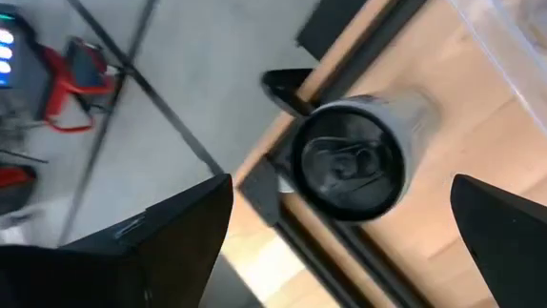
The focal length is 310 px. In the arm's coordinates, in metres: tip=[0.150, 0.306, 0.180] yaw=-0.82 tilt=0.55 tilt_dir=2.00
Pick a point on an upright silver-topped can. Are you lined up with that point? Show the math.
Upright silver-topped can: pixel (353, 159)
Where the gripper would land: (366, 172)
Error right in the picture: about -0.006 m
Error up in the picture: about 0.005 m
Picture right, in the arm's axes = (cos(yaw), sin(yaw)) = (cos(-0.82), sin(-0.82)) = (0.682, -0.731)
Picture up, in the arm's axes = (-sin(yaw), cos(yaw)) = (0.731, 0.682)
Move = error right * picture right + error up * picture up = -0.006 * (0.682, -0.731) + 0.005 * (0.731, 0.682) = (0.000, 0.008) m
New position = tip + move = (0.150, 0.306) + (0.000, 0.008) = (0.150, 0.314) m
Distance to move = sqrt(0.000^2 + 0.008^2) = 0.008 m
Lined up (within 0.02 m)? 0.008 < 0.02, so yes
